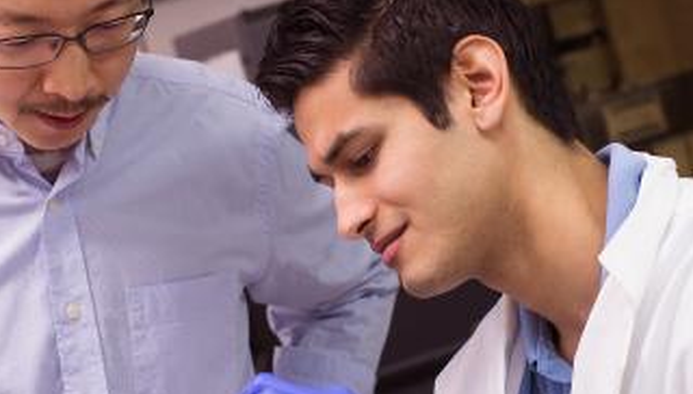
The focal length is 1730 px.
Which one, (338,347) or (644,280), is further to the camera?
(338,347)

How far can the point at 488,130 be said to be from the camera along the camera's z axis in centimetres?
164

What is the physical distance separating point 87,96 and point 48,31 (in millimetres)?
82

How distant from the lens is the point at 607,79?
154 inches

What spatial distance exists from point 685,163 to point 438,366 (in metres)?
0.76

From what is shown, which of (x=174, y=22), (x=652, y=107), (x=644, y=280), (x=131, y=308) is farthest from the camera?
(x=174, y=22)

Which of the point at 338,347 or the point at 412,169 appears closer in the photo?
the point at 412,169

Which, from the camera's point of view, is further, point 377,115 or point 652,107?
point 652,107

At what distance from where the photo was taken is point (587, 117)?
3.82m

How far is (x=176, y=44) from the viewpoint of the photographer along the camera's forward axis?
3.96m

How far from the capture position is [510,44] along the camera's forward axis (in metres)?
1.72

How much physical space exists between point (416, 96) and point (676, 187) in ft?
0.86

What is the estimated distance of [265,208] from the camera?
7.10ft

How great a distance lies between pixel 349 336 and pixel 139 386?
1.13ft

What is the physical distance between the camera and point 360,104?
1634 mm

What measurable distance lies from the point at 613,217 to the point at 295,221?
621 mm

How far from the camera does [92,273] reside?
79.3 inches

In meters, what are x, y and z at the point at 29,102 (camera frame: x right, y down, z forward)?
(-0.33, -0.10, 1.79)

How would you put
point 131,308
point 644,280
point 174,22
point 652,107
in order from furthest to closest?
point 174,22 > point 652,107 > point 131,308 > point 644,280

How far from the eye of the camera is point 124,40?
1776 millimetres

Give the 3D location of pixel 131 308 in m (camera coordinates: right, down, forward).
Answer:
(-0.25, 0.13, 2.03)

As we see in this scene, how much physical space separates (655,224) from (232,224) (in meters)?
0.68

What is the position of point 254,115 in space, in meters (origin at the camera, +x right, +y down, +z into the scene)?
(-0.11, -0.10, 2.16)
